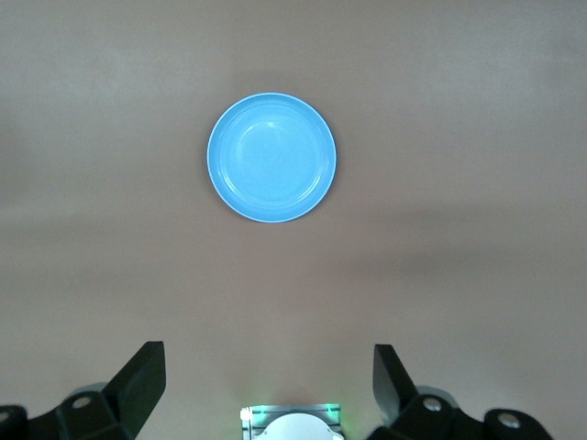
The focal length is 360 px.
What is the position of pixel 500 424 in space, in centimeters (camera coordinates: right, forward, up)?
(5.4, 9.3, -5.4)

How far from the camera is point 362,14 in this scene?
52.1cm

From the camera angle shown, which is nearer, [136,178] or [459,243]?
[136,178]

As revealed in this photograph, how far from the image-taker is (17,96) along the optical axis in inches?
21.12

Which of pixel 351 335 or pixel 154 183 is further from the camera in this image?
pixel 351 335

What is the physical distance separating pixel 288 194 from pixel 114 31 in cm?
35.4

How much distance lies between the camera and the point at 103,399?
0.111 meters

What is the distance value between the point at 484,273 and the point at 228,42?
0.573m

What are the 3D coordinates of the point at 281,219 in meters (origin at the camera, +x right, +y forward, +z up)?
(-0.024, 0.580, 0.003)

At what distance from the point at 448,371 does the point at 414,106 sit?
492mm

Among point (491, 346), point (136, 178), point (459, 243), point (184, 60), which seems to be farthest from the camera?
point (491, 346)

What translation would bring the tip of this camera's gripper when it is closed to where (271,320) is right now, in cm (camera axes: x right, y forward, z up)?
(-3.2, 47.6, -11.9)

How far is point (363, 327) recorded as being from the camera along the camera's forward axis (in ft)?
2.124

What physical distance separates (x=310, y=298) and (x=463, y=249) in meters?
0.280

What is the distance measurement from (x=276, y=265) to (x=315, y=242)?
3.07 inches

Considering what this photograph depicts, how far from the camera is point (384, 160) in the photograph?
0.576m

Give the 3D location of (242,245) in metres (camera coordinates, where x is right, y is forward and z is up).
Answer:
(-0.091, 0.605, -0.040)

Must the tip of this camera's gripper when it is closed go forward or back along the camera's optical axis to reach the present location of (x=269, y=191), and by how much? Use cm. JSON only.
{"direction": "forward", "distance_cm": 41.7}

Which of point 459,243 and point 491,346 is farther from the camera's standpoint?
point 491,346

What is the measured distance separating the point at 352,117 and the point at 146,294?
463 millimetres

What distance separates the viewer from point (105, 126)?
0.551 m

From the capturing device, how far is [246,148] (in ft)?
1.849

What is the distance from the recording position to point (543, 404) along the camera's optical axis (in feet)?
2.276

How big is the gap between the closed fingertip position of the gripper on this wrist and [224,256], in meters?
0.459

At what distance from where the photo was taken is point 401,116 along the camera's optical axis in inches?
22.02

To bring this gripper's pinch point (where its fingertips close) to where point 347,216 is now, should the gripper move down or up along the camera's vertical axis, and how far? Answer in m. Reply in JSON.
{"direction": "up", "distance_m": 0.068}

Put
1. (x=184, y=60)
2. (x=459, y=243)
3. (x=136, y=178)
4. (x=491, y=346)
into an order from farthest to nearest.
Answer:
(x=491, y=346), (x=459, y=243), (x=136, y=178), (x=184, y=60)
